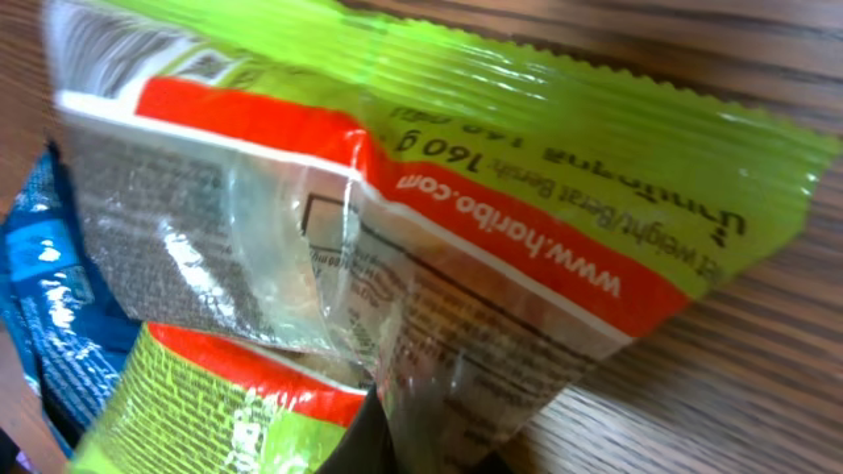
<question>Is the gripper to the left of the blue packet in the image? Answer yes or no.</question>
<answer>No</answer>
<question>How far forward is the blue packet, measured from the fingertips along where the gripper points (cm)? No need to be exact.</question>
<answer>Approx. 6 cm</answer>
